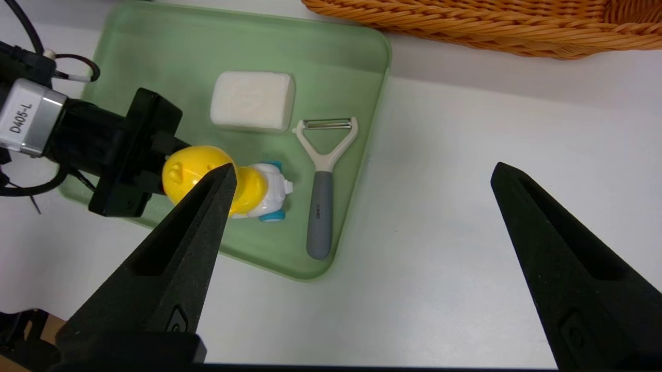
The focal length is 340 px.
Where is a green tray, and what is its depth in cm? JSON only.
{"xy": [171, 45], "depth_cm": 41.7}
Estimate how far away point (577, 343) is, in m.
0.07
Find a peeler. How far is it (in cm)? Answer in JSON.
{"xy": [320, 217], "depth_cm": 32.2}
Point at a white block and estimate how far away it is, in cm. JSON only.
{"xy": [254, 94], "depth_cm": 34.8}
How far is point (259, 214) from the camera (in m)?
0.30
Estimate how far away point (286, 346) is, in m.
0.33
